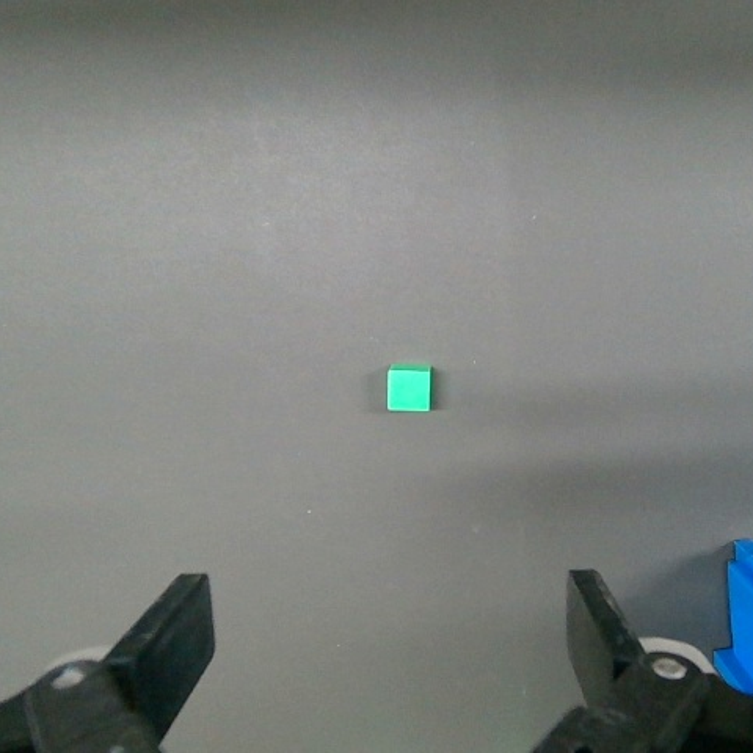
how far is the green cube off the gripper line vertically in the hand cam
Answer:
up 2.3 cm
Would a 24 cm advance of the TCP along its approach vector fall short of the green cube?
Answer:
yes
